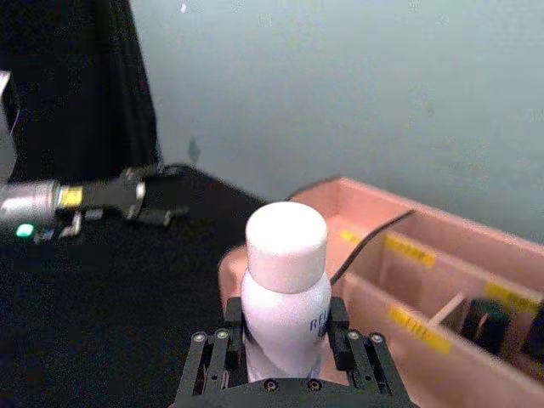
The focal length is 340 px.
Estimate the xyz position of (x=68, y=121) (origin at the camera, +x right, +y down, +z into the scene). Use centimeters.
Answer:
(-53.5, -22.1, 88.0)

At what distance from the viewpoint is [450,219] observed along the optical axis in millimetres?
325

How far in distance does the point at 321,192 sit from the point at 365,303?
0.163 meters

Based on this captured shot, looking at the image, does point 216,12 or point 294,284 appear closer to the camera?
point 294,284

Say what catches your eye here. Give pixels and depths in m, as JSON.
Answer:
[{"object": "bottle", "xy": [286, 273], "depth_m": 0.124}]

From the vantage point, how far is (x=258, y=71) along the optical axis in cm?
59.7

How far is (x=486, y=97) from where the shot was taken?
1.126 ft

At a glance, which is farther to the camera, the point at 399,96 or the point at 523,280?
the point at 399,96

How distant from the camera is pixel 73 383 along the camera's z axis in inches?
12.84

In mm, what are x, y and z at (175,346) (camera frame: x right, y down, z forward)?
(-103, 156, 364)

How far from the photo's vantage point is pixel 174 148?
97.0 cm

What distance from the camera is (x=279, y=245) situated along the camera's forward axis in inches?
4.76

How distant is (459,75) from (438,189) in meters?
0.133

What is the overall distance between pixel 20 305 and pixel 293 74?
0.508 metres

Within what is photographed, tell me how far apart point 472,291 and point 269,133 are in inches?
17.56

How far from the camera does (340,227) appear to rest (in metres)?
0.423

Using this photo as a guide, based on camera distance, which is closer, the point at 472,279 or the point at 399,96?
the point at 472,279

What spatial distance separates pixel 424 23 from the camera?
36.5 centimetres
